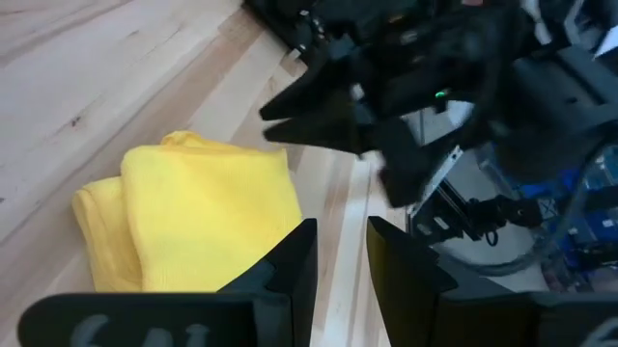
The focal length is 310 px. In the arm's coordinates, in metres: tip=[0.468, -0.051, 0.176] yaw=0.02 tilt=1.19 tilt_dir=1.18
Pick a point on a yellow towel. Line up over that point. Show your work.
Yellow towel: at (183, 220)
Where the gripper would land: (144, 318)
Error right in the picture ≈ -0.005 m, after correcting for the viewing angle (in raw pixels, the point is right of the landing spot)
Error up in the picture ≈ 0.059 m
Picture right, in the arm's axes = (cos(yaw), sin(yaw)) = (cos(0.02), sin(0.02)) = (1.000, 0.020)
Picture up, in the arm's axes = (-sin(yaw), cos(yaw)) = (-0.020, 1.000)
Move = error right * picture right + error up * picture up = -0.005 * (1.000, 0.020) + 0.059 * (-0.020, 1.000) = (-0.006, 0.059) m
New position = tip + move = (0.468, -0.051) + (-0.006, 0.059) = (0.462, 0.008) m
Distance to move = sqrt((-0.006)^2 + 0.059^2) = 0.059 m
Lined up before the move (within 0.02 m)? 0.059 >= 0.02, so no
